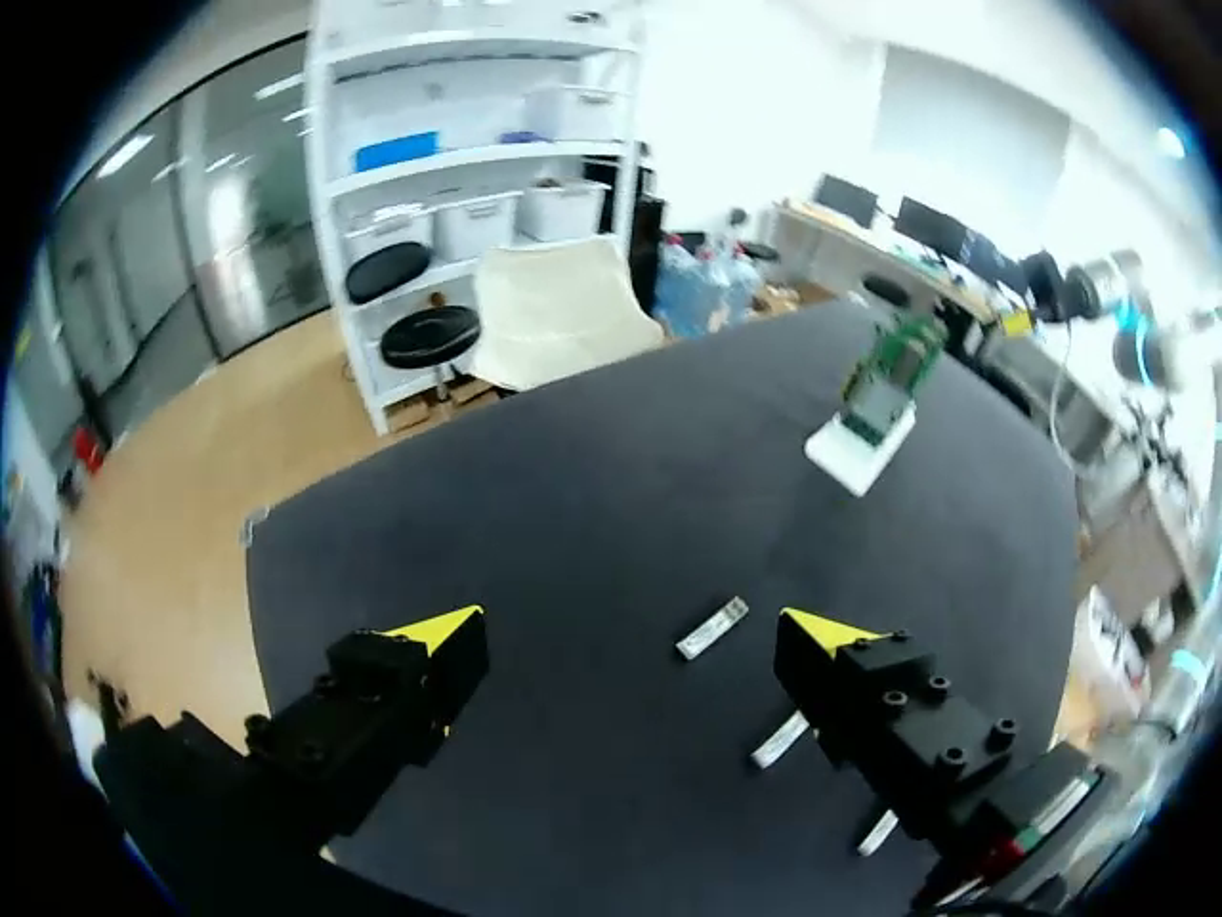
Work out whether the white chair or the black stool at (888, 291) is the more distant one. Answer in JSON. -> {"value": "black stool"}
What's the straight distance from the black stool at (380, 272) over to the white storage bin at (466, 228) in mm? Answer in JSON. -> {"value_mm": 361}
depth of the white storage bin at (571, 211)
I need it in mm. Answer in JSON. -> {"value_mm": 1285}
